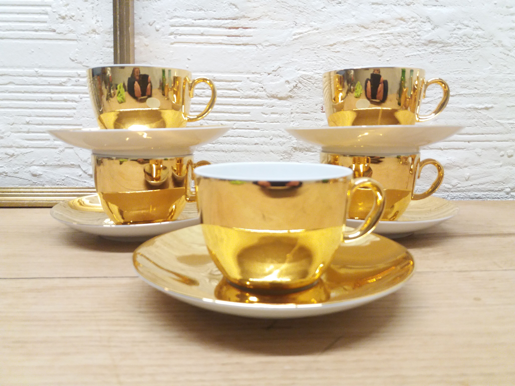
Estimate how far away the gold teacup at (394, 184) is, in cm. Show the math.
Opposite edges: (320, 161), (439, 162)
Actual span ~ 10.9 cm
Span in the image = sqrt((439 - 320)**2 + (162 - 161)**2) = 119 px
Focal length ~ 420 px
Distance from the camera = focal length * actual span / span in the image = 420 * 10.9 / 119 = 38.5 cm
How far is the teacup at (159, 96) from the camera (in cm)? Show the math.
Opposite edges: (89, 94), (216, 92)
Actual span ~ 11.0 cm
Span in the image = sqrt((216 - 89)**2 + (94 - 92)**2) = 127 px
Distance from the camera = focal length * actual span / span in the image = 420 * 11.0 / 127 = 36.4 cm
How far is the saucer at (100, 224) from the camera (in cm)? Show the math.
Opposite edges: (50, 210), (198, 223)
Actual span ~ 13.6 cm
Span in the image = sqrt((198 - 50)**2 + (223 - 210)**2) = 149 px
Distance from the camera = focal length * actual span / span in the image = 420 * 13.6 / 149 = 38.3 cm
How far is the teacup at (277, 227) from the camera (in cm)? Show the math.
Opposite edges: (197, 204), (384, 204)
Actual span ~ 10.9 cm
Span in the image = 384 - 197 = 187 px
Distance from the camera = focal length * actual span / span in the image = 420 * 10.9 / 187 = 24.5 cm
